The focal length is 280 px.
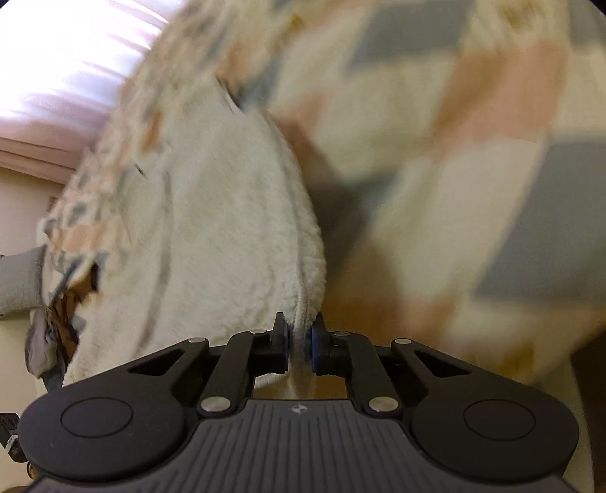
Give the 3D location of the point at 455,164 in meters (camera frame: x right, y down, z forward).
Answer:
(0.138, -0.085, 0.217)

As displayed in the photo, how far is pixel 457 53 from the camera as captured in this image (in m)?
0.205

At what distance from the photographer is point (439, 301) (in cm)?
19.6

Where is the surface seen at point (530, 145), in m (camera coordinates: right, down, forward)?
(0.186, -0.092, 0.159)

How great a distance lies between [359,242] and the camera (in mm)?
248

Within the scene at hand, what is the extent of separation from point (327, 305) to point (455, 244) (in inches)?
4.76

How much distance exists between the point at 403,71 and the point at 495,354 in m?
0.281

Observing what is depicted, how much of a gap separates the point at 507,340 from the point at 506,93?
0.732 ft

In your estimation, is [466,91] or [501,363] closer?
[501,363]

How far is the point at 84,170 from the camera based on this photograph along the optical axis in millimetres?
1061

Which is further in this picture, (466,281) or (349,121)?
(349,121)

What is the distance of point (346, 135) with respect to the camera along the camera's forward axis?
0.909ft

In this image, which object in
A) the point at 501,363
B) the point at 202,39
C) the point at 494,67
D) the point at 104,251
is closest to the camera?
the point at 501,363

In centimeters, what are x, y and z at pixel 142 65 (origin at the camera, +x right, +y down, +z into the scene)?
(-66.1, -80.6, 83.6)

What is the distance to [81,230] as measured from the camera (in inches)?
34.98

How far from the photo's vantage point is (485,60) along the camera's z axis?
0.189 metres

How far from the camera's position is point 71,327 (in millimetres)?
720

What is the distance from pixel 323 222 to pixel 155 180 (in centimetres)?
41.9

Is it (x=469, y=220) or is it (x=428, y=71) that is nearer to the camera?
(x=469, y=220)

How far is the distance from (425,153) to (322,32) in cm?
26.2

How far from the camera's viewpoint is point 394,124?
246mm

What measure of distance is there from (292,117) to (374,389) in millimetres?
339

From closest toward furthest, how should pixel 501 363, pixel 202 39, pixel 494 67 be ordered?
pixel 501 363 → pixel 494 67 → pixel 202 39
